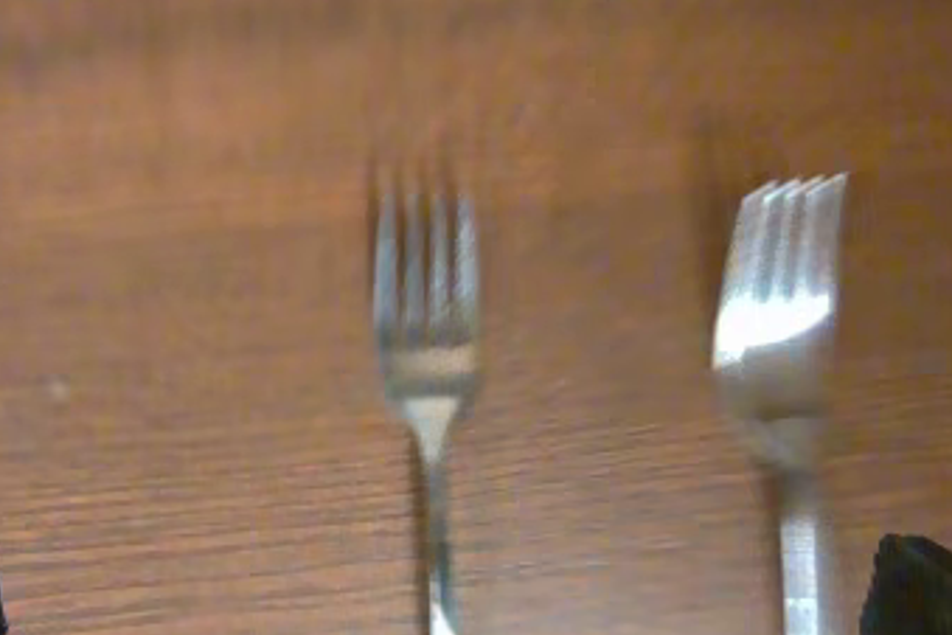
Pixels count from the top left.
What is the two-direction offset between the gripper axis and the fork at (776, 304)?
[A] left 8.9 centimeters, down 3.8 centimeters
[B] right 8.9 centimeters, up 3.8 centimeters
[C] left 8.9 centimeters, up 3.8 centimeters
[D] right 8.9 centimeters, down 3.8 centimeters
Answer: D
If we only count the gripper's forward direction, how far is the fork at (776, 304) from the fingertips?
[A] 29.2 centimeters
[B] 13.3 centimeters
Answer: B
